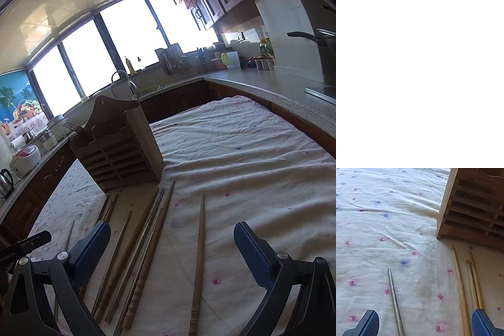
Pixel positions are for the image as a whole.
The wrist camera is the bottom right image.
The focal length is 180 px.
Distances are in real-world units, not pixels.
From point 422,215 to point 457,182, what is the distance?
0.344 feet

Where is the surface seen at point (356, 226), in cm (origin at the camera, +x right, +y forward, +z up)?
(-9.0, 24.3, 3.7)

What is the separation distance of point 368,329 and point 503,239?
0.235 m

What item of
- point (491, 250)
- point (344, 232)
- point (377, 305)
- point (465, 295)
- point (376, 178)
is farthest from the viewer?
point (376, 178)

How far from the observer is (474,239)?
10.31 inches

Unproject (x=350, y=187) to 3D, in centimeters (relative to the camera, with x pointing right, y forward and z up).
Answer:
(-13.7, 32.3, 12.9)

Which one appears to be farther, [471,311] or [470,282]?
[470,282]

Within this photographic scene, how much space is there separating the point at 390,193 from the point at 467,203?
16.8 cm

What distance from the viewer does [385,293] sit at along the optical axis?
181 mm

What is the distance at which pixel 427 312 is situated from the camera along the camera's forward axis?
0.176 meters

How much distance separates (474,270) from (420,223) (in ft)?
0.362

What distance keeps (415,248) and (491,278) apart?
109 millimetres

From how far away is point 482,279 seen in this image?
0.738ft

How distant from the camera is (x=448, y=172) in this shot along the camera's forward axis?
482mm

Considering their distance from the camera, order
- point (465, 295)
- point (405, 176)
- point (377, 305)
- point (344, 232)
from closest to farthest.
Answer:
1. point (377, 305)
2. point (465, 295)
3. point (344, 232)
4. point (405, 176)

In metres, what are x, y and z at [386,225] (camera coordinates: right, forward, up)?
(-0.049, 0.258, 0.038)

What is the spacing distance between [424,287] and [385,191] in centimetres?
21.8

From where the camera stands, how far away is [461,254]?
0.251 metres

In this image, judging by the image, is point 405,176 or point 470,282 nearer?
point 470,282

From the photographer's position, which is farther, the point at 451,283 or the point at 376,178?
the point at 376,178

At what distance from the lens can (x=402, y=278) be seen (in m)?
0.199

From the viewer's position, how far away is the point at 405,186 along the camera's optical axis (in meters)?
0.365

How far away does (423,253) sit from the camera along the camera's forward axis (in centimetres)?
23.3
